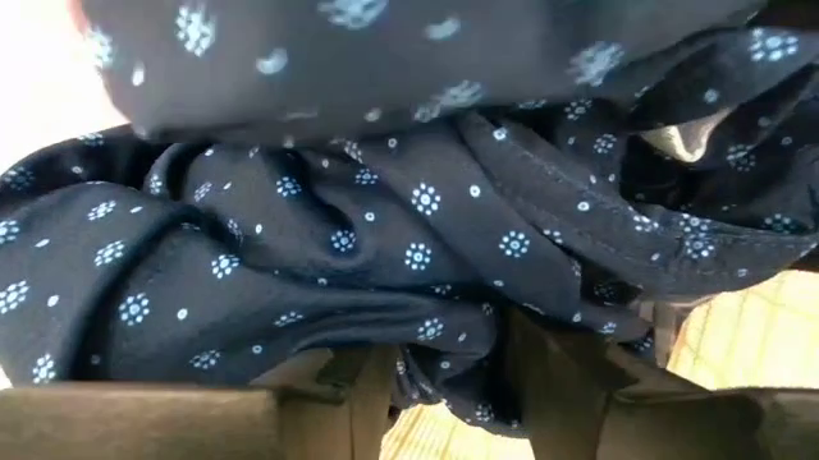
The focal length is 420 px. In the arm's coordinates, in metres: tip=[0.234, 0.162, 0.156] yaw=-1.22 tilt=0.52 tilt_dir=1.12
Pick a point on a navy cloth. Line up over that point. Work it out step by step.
Navy cloth: pixel (435, 256)
Spot straight below the gripper: (451, 307)
Gap right in the image: about 0.007 m (as if seen from straight overhead; perspective puts the point's pixel left of the landing spot)
Gap up in the image: about 0.014 m
Image right, in the arm's axes = (cos(yaw), sin(yaw)) = (cos(-1.22), sin(-1.22)) = (0.344, -0.939)
Image up, in the arm's axes = (-sin(yaw), cos(yaw)) = (0.939, 0.344)
Move = gap right * image right + gap up * image up = 0.007 * (0.344, -0.939) + 0.014 * (0.939, 0.344) = (0.016, -0.002) m
Target = tip + move = (0.234, 0.162) + (0.016, -0.002) = (0.250, 0.160) m
Distance to move = sqrt(0.016^2 + (-0.002)^2) = 0.016 m
Lined up before the move (within 0.02 m)? 0.016 < 0.02, so yes
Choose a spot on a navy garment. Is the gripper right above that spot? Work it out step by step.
Navy garment: pixel (447, 345)
Spot straight below the gripper: (451, 307)
Gap right in the image: about 0.008 m
Gap up in the image: about -0.002 m
Image right, in the arm's axes = (cos(yaw), sin(yaw)) = (cos(-1.22), sin(-1.22)) = (0.344, -0.939)
Image up, in the arm's axes = (-sin(yaw), cos(yaw)) = (0.939, 0.344)
Move = gap right * image right + gap up * image up = 0.008 * (0.344, -0.939) + (-0.002) * (0.939, 0.344) = (0.001, -0.008) m
Target = tip + move = (0.234, 0.162) + (0.001, -0.008) = (0.235, 0.154) m
Distance to move = sqrt(0.001^2 + (-0.008)^2) = 0.008 m
Lined up (within 0.02 m)? 0.008 < 0.02, so yes
